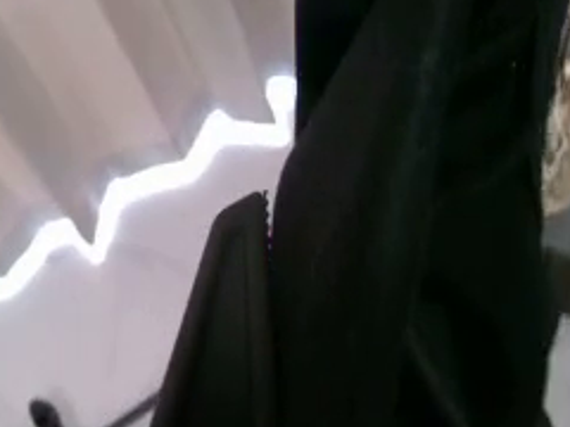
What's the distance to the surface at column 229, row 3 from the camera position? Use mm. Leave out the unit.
1334

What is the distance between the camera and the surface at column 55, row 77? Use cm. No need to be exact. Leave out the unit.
129

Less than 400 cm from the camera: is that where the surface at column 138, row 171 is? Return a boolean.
true

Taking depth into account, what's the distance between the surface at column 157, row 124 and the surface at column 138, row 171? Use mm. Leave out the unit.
123

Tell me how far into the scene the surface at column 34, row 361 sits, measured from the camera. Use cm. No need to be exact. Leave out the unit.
134

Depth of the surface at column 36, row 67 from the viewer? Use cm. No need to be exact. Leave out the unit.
125

